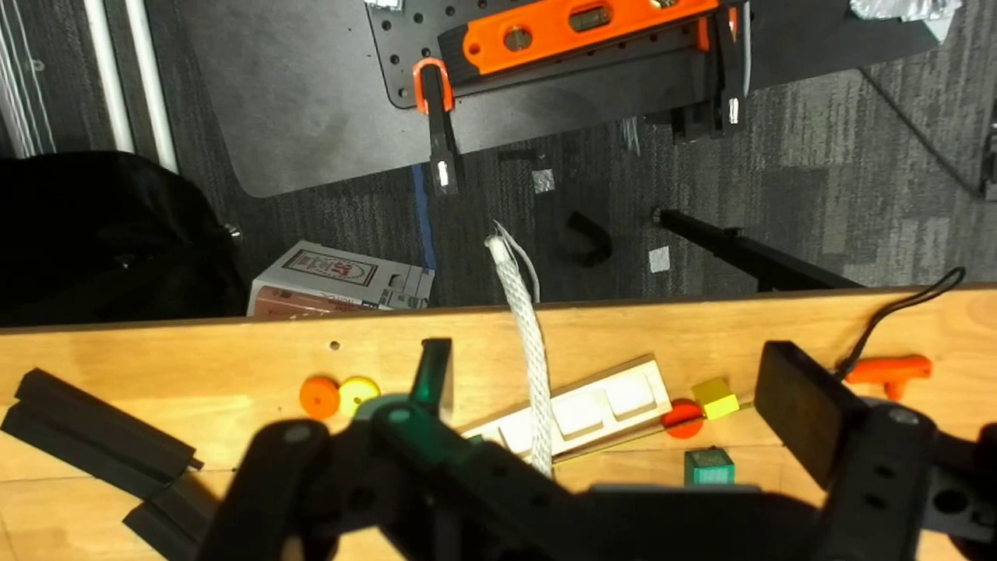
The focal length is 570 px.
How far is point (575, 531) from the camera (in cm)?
7.6
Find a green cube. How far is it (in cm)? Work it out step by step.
Location: (707, 462)
Edge pixels: (685, 467), (734, 465)
Size in the image = √((734 - 685)² + (467 - 465)²) = 49 px
Real size ≈ 4.2 cm
Distance from the camera = focal length × real size / size in the image = 570 × 4.2 / 49 = 48.9 cm
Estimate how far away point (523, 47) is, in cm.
44.2
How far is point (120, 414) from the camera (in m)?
0.518
